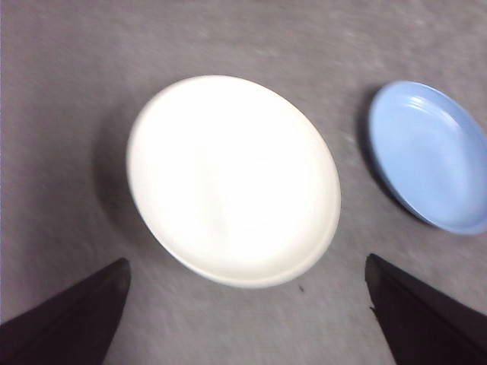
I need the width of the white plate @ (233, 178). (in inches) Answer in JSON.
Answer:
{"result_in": 8.3}
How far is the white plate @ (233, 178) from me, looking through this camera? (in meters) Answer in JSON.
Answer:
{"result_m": 0.343}
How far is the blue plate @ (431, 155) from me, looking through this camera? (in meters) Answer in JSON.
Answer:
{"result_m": 0.453}
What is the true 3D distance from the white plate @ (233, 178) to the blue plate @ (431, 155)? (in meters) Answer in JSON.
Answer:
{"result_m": 0.277}
